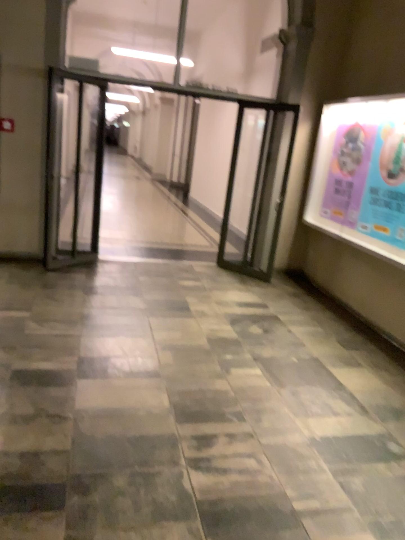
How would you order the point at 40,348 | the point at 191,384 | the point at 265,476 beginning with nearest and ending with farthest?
the point at 265,476 → the point at 191,384 → the point at 40,348

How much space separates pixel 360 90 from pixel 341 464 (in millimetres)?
3886

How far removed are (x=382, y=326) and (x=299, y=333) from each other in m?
0.85

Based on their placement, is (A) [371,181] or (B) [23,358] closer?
(B) [23,358]

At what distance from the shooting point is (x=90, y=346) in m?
3.46

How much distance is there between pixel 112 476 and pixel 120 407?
58 centimetres

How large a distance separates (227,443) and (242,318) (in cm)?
196

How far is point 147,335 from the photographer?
12.4ft

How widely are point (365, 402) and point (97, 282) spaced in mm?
2926

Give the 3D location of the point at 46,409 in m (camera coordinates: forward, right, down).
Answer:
(2.62, -0.90, 0.84)

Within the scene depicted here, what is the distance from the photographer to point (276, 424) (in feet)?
9.09

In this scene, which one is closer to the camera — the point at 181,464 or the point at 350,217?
the point at 181,464

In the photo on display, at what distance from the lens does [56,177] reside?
15.9 ft

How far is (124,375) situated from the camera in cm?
310

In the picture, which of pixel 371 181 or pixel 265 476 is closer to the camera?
pixel 265 476

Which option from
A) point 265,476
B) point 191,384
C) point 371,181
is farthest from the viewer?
point 371,181

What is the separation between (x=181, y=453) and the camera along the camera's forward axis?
2.40 m

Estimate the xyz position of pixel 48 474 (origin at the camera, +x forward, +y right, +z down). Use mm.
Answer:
(2137, -723, 993)

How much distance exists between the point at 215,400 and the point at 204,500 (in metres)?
0.86

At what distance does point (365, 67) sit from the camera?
4.82m

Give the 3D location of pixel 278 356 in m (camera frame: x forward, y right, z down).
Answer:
(3.70, 0.63, 0.76)

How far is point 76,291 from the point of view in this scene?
4539mm

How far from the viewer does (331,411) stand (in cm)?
299
